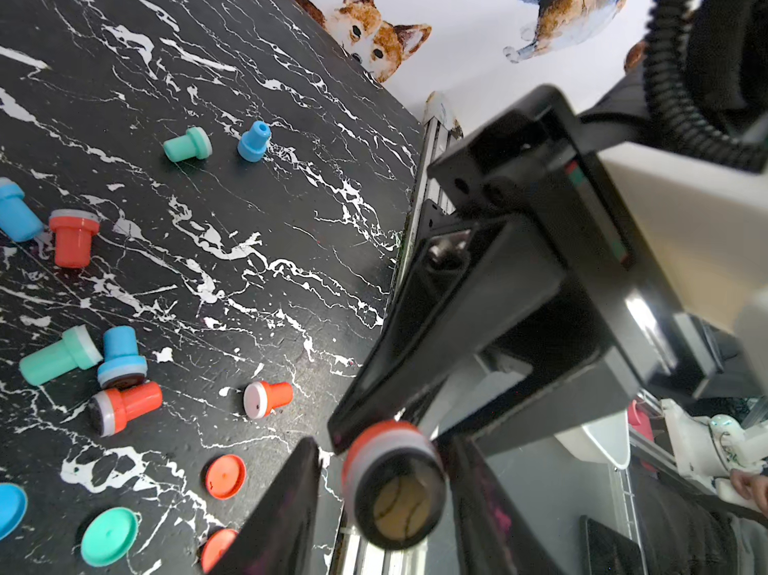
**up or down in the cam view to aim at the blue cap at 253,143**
up

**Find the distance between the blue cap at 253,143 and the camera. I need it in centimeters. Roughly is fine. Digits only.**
35

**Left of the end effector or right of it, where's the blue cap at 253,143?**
left

